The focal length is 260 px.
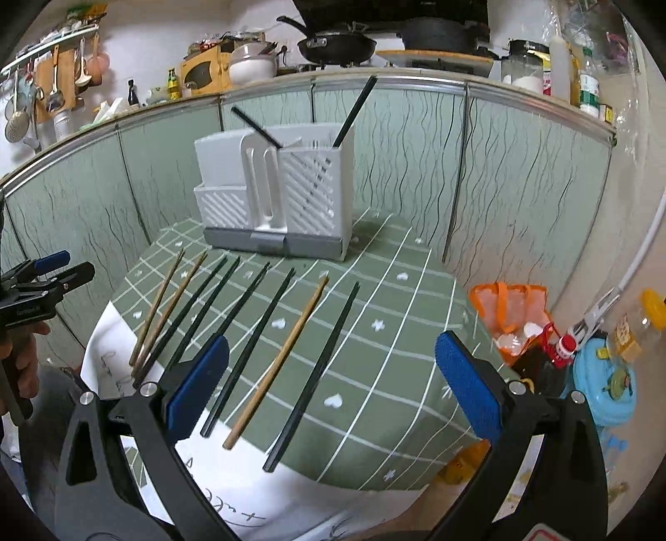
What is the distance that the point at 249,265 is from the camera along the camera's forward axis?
1.208 ft

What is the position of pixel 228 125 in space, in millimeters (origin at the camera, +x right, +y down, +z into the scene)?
(-411, -570, 864)

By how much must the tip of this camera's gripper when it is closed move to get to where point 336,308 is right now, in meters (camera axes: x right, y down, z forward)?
(0.006, 0.013, 0.168)

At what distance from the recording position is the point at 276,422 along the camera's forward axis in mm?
188

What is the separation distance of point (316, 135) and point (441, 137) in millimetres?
402

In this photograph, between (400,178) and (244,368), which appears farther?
(400,178)

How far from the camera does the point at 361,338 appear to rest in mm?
261

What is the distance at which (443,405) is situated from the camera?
19.9cm

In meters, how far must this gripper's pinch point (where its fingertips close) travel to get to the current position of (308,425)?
0.115

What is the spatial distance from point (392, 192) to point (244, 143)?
0.519 metres

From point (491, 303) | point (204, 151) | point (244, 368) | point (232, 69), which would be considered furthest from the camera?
point (232, 69)

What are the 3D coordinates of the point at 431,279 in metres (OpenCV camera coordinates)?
(0.139, 0.018, 0.334)

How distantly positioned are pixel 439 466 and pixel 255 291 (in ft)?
1.079

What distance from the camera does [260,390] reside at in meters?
0.207

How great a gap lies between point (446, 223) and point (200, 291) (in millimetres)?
645

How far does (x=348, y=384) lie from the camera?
0.218 meters

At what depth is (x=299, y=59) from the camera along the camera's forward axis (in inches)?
38.18

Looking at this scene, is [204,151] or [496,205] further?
[496,205]

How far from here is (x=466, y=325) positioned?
25.5cm

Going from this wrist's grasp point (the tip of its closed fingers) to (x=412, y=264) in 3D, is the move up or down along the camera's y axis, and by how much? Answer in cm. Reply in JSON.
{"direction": "up", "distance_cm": 3.9}

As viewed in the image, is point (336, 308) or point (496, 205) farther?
point (496, 205)

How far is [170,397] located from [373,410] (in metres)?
0.180

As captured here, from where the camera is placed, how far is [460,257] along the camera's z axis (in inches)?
27.54

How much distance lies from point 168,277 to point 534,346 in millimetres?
718

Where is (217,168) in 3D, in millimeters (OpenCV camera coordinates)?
(-171, -148, 343)

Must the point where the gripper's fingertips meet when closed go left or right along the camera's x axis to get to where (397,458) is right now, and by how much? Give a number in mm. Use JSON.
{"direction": "right", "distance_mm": 60}

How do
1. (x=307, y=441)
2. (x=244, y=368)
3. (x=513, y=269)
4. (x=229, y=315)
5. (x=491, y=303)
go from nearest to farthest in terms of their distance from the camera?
(x=307, y=441)
(x=244, y=368)
(x=229, y=315)
(x=491, y=303)
(x=513, y=269)
